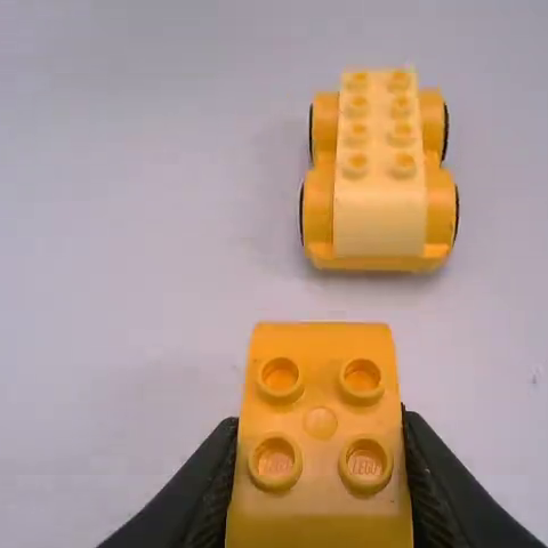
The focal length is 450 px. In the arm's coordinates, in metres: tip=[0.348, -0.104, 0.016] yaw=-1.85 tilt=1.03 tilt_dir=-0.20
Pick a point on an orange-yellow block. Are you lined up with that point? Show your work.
Orange-yellow block: at (321, 377)
Spot straight below the gripper: (321, 440)
Error right in the image: about 0.001 m
Error up in the image: about 0.010 m
Image right, in the arm's axes = (cos(yaw), sin(yaw)) = (cos(-1.85), sin(-1.85)) = (-0.276, -0.961)
Image up, in the arm's axes = (-sin(yaw), cos(yaw)) = (0.961, -0.276)
Move = error right * image right + error up * image up = 0.001 * (-0.276, -0.961) + 0.010 * (0.961, -0.276) = (0.009, -0.004) m
Goal = tip + move = (0.348, -0.104) + (0.009, -0.004) = (0.357, -0.108) m
Length of the move = sqrt(0.009^2 + (-0.004)^2) = 0.010 m
Lined up (within 0.02 m)? 0.010 < 0.02, so yes
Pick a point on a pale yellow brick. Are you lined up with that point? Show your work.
Pale yellow brick: at (379, 228)
Spot straight below the gripper: (321, 440)
Error right in the image: about 0.017 m
Error up in the image: about 0.076 m
Image right, in the arm's axes = (cos(yaw), sin(yaw)) = (cos(-1.85), sin(-1.85)) = (-0.276, -0.961)
Image up, in the arm's axes = (-sin(yaw), cos(yaw)) = (0.961, -0.276)
Move = error right * image right + error up * image up = 0.017 * (-0.276, -0.961) + 0.076 * (0.961, -0.276) = (0.068, -0.037) m
Goal = tip + move = (0.348, -0.104) + (0.068, -0.037) = (0.416, -0.141) m
Length of the move = sqrt(0.068^2 + (-0.037)^2) = 0.077 m
Lined up (within 0.02 m)? 0.077 >= 0.02, so no
